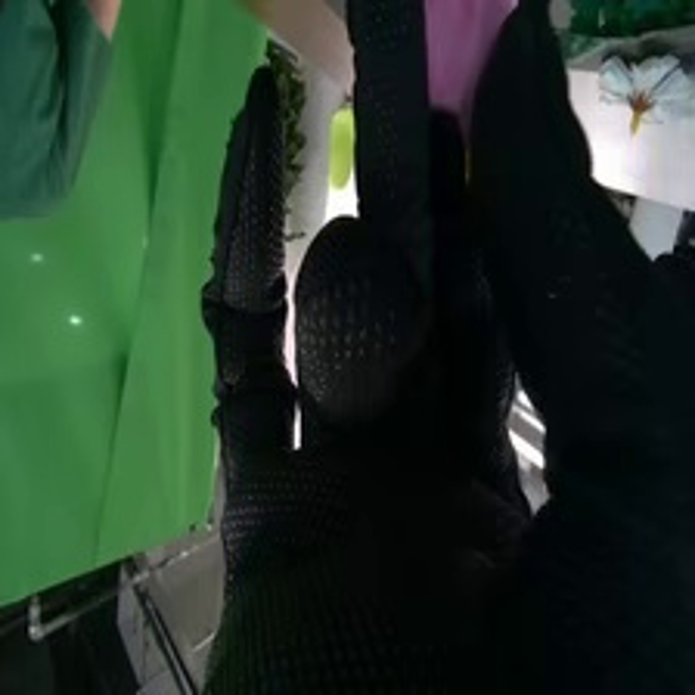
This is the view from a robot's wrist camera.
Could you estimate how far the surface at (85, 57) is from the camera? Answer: Around 65.8 cm.
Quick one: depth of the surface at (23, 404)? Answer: Around 103.5 cm.
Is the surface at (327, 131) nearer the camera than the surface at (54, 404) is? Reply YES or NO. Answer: NO.
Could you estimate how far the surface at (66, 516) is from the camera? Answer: Around 117.9 cm.
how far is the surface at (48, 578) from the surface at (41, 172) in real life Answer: Around 91.9 cm.
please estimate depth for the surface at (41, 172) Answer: Around 64.7 cm.
